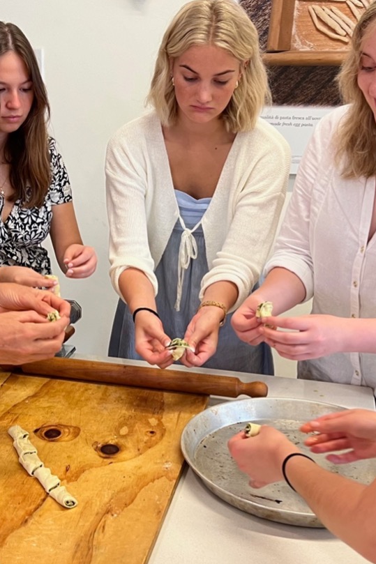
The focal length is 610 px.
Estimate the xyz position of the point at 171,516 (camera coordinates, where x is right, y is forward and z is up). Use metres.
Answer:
(-0.03, 1.00, -0.39)

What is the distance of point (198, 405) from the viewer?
134cm

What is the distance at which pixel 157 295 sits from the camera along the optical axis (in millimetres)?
1932

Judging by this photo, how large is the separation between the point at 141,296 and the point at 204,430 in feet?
1.66

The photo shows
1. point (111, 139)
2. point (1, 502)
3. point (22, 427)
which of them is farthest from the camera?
point (111, 139)

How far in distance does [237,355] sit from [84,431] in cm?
74

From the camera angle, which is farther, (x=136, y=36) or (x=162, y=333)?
(x=136, y=36)

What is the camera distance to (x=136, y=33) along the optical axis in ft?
8.76

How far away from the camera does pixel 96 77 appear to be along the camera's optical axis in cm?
276

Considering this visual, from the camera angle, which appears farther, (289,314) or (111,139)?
(289,314)

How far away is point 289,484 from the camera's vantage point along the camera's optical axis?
2.79 ft

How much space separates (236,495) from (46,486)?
32 centimetres

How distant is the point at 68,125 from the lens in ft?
9.40

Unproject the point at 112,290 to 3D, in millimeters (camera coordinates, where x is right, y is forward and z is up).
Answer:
(-368, 2988, -42)

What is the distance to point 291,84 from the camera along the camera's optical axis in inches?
101

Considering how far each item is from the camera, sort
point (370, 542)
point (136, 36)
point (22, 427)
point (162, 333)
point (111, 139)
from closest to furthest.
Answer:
point (370, 542)
point (22, 427)
point (162, 333)
point (111, 139)
point (136, 36)

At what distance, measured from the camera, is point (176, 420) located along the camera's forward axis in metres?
1.27

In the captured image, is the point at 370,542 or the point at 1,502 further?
the point at 1,502

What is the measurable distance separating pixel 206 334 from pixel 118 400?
0.30 metres

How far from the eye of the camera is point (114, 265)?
1.73m

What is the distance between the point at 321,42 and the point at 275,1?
0.79 feet

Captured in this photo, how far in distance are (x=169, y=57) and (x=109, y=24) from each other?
1.11m

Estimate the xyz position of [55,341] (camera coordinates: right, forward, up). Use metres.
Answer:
(-0.26, 1.21, -0.12)
